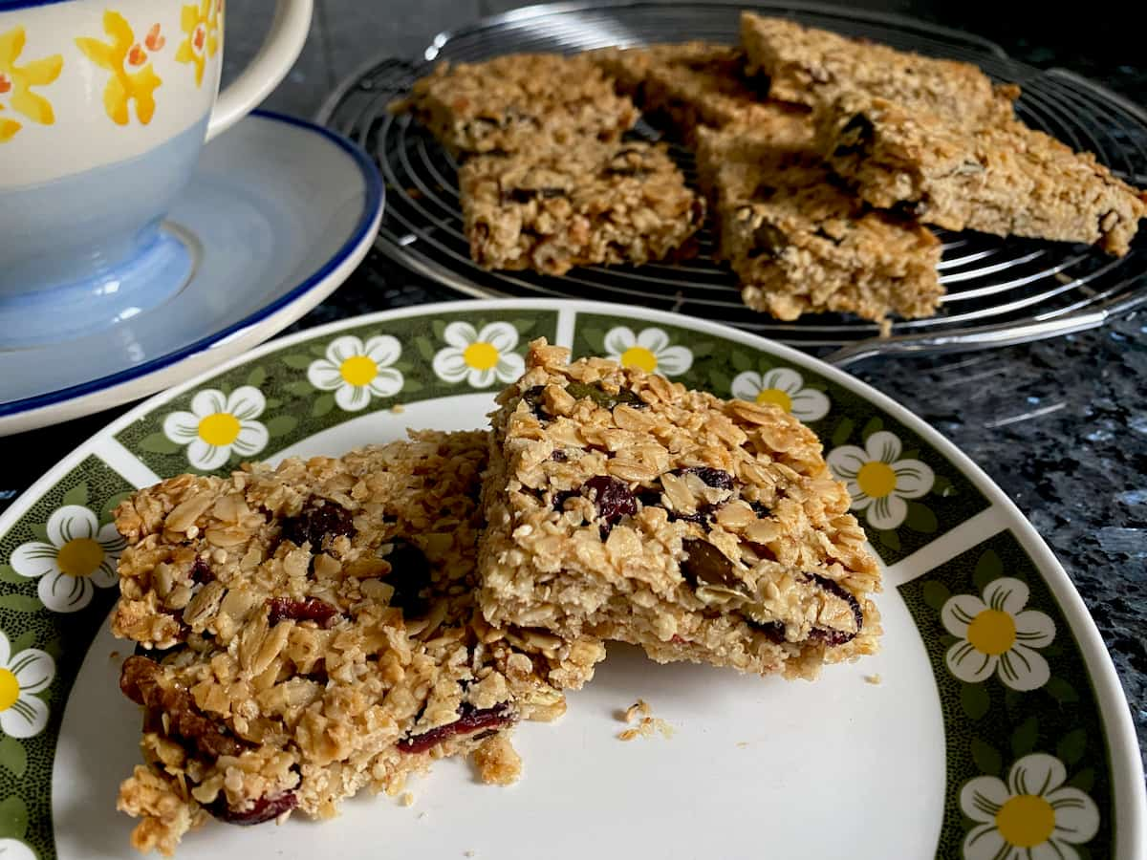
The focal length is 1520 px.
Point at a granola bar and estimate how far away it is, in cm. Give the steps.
Pixel: (671, 522)
Edge pixels: (492, 446), (877, 614)
Span in the image = √((877 − 492)² + (614 − 446)²) = 420 px
True span ≈ 6.5 cm
Depth = focal length × true span / span in the image = 1520 × 6.5 / 420 = 23.5 cm
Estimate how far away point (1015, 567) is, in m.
0.249
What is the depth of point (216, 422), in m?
0.280
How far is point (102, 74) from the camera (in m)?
0.270
